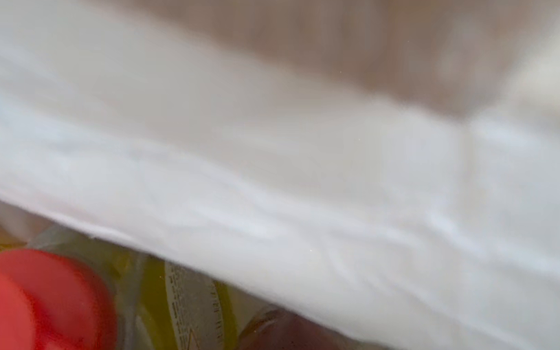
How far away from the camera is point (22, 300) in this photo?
71 millimetres

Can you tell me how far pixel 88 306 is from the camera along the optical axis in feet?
0.26

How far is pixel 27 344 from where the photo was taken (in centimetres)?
7.1

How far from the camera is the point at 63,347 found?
74mm
